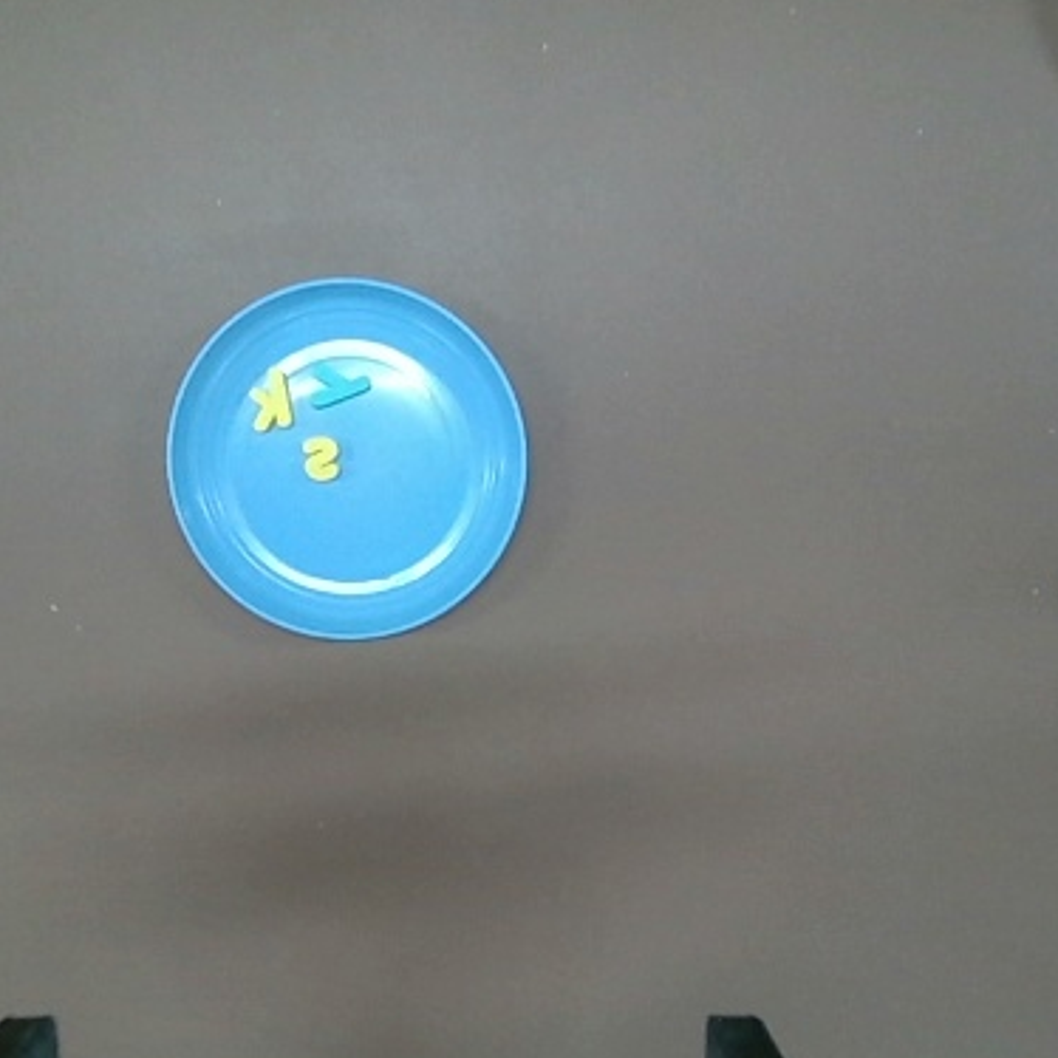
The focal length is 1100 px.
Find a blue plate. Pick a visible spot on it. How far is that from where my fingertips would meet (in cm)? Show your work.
Where the fingertips would meet: pixel (386, 1040), depth ≈ 16.4 cm
Blue plate: pixel (349, 445), depth ≈ 62.2 cm
Forward = object depth - fingertip depth = 62.2 - 16.4 = 45.8 cm
Right of the fingertips ≈ -5.0 cm
Down from the fingertips ≈ -16.4 cm
Total distance = √(forward² + right² + down²) = √(45.8² + (-5.0)² + (-16.4)²) = 48.9 cm
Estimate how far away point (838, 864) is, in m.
0.694
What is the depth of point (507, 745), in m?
0.668
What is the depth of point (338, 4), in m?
0.583
